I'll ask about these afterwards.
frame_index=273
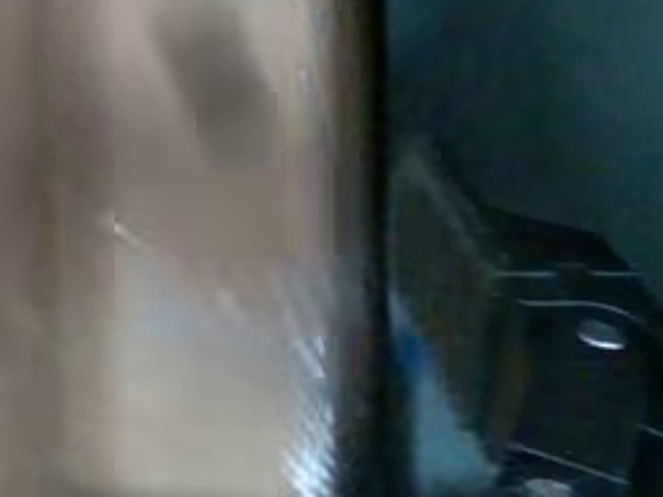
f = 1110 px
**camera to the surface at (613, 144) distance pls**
Approximately 0.255m.

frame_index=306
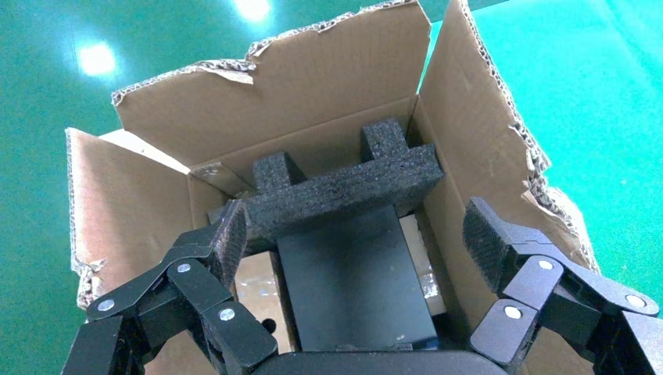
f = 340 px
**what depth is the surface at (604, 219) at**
Approximately 0.350m.

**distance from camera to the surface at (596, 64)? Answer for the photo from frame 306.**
Approximately 0.379m.

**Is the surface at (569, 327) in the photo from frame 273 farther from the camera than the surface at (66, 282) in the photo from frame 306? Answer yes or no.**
No.

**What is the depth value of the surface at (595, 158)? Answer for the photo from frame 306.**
Approximately 0.361m.

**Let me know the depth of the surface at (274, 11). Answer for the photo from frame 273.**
Approximately 0.231m.

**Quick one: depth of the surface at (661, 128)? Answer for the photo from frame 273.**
Approximately 0.253m.

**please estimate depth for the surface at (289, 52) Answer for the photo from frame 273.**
Approximately 0.233m.

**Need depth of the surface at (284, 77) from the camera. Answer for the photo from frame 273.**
Approximately 0.234m.

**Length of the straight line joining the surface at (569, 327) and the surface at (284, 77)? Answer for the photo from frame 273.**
Approximately 0.120m.

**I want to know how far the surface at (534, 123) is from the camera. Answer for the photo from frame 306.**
Approximately 0.373m.

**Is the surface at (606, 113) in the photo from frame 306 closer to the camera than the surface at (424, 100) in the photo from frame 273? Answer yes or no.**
No.

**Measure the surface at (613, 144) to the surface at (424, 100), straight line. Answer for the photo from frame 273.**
Approximately 0.039m.

